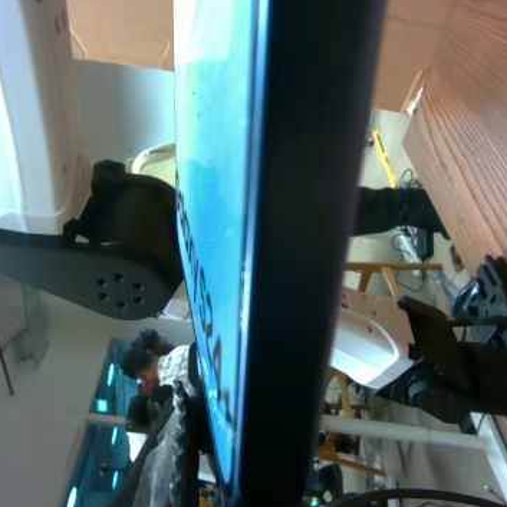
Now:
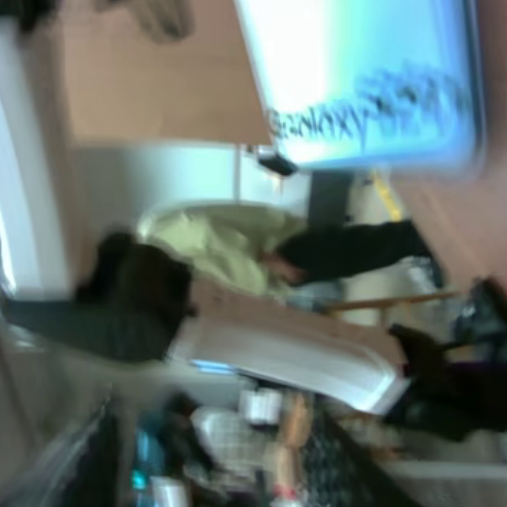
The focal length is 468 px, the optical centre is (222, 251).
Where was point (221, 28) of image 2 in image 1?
out of view
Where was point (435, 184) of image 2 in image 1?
[458, 152]
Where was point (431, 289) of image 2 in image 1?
[414, 259]
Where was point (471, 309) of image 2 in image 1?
[475, 288]
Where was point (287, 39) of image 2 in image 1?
out of view
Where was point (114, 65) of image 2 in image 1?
out of view
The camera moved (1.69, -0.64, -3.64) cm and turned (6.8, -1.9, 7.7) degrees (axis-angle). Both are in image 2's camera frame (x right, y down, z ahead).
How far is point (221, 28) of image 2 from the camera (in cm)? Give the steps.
Same point in image 1: out of view, so can't triangulate
Depth by eye ≈ 74.8 cm
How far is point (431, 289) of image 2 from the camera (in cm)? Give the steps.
Same point in image 1: (414, 259)
Lens distortion: small
Corrected for the turn = (414, 259) rotated by (-6.8, 1.9, -7.7) degrees = (437, 288)
Disparity in x = 437 - 431 = 6 px, too small to triangulate
Depth by eye ≈ 220.1 cm
